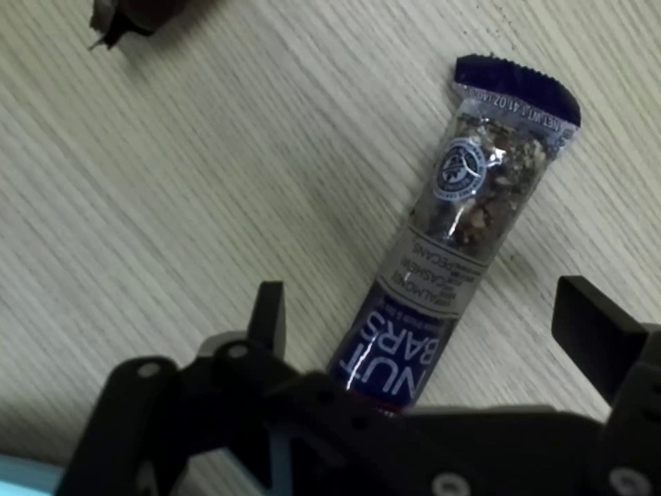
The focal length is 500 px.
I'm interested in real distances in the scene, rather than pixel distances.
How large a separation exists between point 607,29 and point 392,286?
0.380 feet

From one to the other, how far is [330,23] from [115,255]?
0.119 m

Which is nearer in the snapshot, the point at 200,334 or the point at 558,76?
the point at 558,76

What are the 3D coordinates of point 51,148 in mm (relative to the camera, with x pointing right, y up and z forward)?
(-105, 38, 189)

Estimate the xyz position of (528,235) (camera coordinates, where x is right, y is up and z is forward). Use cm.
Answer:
(7.3, 0.5, 18.7)

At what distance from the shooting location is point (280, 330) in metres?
0.136

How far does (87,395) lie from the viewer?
0.205 meters

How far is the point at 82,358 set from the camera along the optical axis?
203mm

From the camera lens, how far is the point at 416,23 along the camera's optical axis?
176 mm

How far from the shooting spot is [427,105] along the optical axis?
18.1 cm

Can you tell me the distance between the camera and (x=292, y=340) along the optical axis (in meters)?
0.198

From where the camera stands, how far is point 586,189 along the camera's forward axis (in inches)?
7.22

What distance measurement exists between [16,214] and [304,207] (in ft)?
0.369

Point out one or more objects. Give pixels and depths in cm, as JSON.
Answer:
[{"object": "nut bar", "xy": [465, 207], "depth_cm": 16.5}]

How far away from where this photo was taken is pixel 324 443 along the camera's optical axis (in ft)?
0.270

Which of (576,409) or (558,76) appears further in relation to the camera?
(576,409)

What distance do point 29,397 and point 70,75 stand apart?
130 mm
